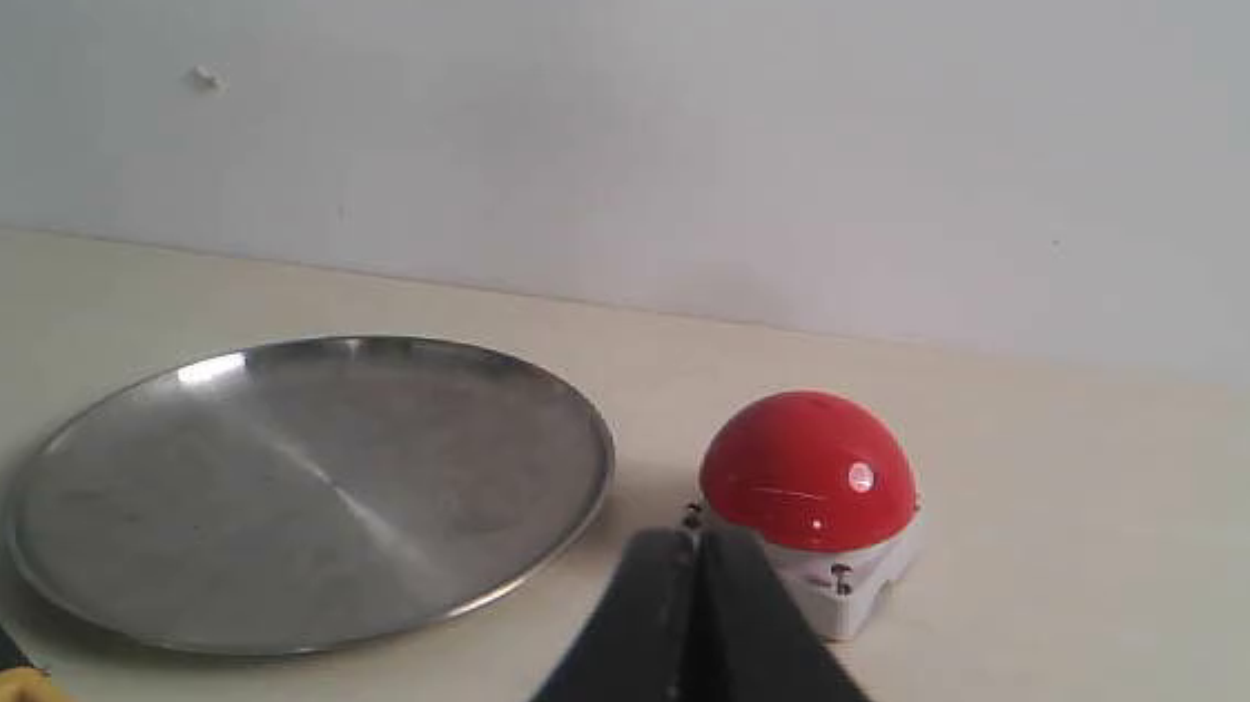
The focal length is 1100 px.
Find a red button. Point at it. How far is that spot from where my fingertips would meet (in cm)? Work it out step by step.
Where the fingertips would meet: pixel (703, 617), depth ≈ 12.0 cm
Red button: pixel (809, 473), depth ≈ 43.2 cm
Forward = object depth − fingertip depth = 43.2 − 12.0 = 31.2 cm
Right of the fingertips ≈ 4.6 cm
Down from the fingertips ≈ 3.1 cm
Total distance = √(forward² + right² + down²) = √(31.2² + 4.6² + 3.1²) = 31.7 cm
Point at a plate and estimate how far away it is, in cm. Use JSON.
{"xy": [116, 571], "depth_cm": 44.0}
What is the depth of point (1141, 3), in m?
0.597
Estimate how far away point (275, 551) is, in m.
0.462
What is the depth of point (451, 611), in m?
0.423
